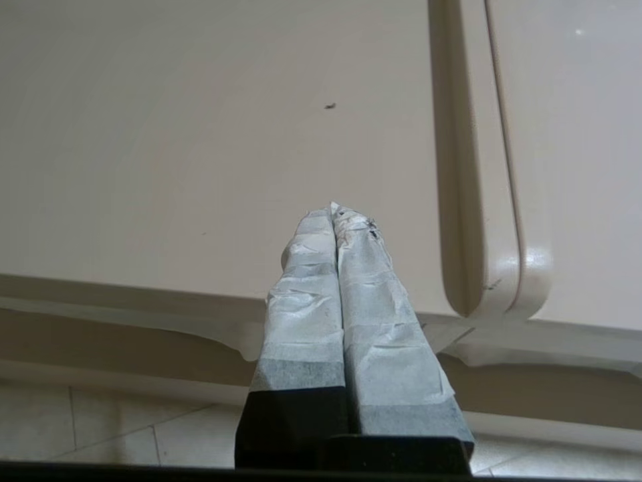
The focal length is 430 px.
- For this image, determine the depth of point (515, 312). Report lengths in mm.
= 191
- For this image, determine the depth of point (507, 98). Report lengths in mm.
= 203
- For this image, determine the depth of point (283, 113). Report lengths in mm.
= 222
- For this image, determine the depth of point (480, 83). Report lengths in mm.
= 206
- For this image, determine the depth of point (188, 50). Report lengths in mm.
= 239
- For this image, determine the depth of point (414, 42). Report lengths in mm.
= 246
